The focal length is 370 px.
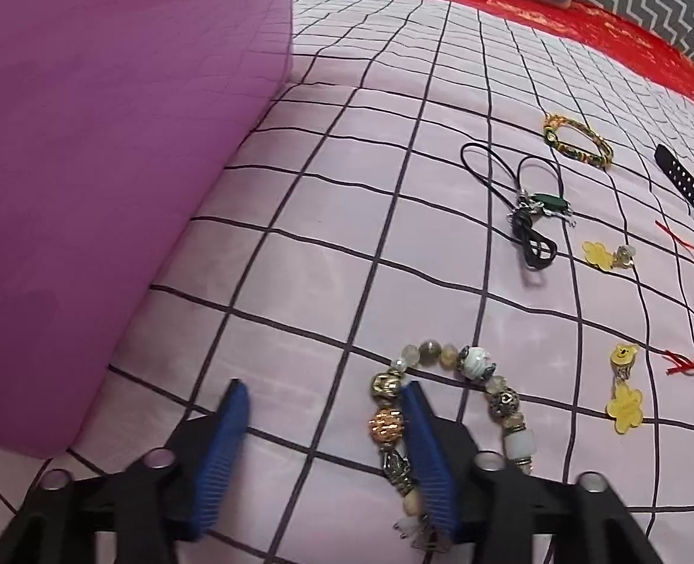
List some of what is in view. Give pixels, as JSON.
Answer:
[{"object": "woven green-yellow bracelet", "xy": [574, 138]}, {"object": "black cord charm", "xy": [530, 208]}, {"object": "beaded bracelet", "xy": [470, 361]}]

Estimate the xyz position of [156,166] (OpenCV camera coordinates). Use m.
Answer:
(-0.070, -0.044, 0.119)

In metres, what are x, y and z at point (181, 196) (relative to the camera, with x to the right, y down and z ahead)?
(-0.070, -0.037, 0.143)

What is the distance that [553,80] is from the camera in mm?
299

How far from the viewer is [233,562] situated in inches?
3.32

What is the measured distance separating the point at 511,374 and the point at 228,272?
0.117 meters

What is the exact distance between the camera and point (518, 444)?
0.110 m

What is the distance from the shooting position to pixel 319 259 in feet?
0.486

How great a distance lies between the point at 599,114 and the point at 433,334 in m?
0.311

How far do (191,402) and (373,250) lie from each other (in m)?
0.092

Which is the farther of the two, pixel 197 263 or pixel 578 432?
pixel 197 263

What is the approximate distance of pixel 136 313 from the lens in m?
0.131

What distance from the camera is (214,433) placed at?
0.281ft

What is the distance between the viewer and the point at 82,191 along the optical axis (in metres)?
0.085

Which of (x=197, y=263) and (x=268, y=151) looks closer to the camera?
(x=197, y=263)

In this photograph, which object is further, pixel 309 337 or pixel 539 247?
pixel 539 247

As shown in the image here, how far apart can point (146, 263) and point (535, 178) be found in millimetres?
209

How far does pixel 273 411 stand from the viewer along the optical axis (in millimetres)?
114
